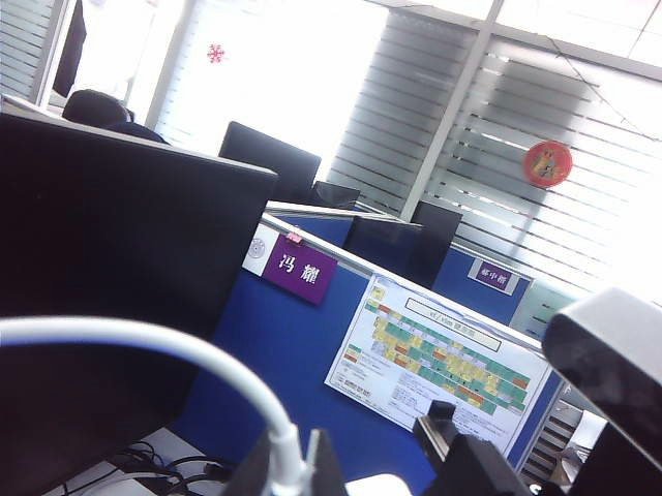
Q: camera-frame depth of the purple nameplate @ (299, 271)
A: Maybe 0.79 metres.
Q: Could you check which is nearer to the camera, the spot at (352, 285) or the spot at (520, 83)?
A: The spot at (352, 285) sits closer.
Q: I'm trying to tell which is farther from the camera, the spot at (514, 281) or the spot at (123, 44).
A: Probably the spot at (123, 44).
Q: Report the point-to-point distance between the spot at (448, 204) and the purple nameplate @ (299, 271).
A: roughly 1.28 metres
